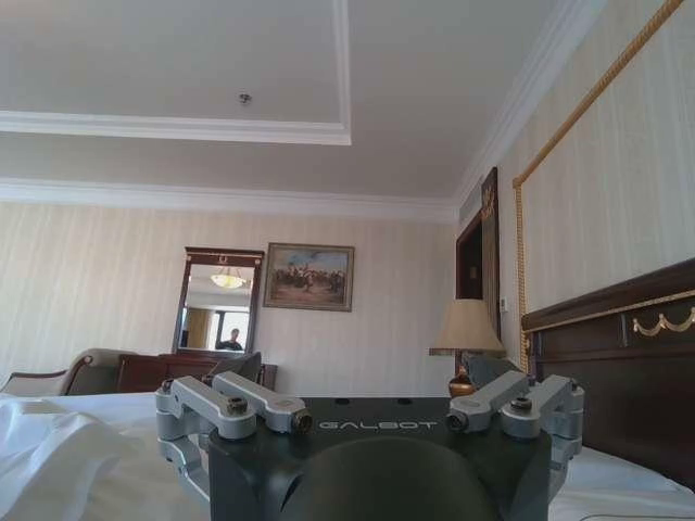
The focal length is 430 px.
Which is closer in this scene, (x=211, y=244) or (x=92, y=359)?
(x=92, y=359)

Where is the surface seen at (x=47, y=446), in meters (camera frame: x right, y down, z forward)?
(-0.305, 0.190, 0.435)

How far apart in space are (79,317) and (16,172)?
151.1cm

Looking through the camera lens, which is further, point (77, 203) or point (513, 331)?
point (77, 203)

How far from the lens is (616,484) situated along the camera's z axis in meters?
0.992

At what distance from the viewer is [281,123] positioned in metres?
3.113

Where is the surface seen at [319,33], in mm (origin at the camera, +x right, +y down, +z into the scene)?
(-121, -1227, 2253)

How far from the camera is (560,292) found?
1.793m

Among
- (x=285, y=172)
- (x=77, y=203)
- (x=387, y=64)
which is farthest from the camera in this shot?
(x=77, y=203)

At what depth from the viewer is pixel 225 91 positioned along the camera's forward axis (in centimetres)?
279.5

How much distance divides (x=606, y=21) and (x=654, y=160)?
0.675m

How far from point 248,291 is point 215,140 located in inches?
52.81

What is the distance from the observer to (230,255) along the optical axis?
388.3cm

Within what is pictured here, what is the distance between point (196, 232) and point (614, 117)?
3.462m

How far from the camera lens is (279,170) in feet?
11.868

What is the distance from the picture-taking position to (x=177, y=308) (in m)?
3.794

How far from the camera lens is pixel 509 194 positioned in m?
2.534

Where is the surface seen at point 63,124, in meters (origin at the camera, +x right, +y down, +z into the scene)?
(-2.117, -1.056, 3.201)

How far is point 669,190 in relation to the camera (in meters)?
1.176

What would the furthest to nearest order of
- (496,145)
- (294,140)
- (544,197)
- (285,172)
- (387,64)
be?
1. (285,172)
2. (294,140)
3. (496,145)
4. (387,64)
5. (544,197)

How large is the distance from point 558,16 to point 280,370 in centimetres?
310.6

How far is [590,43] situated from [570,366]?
4.170 feet

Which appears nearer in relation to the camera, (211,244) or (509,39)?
(509,39)
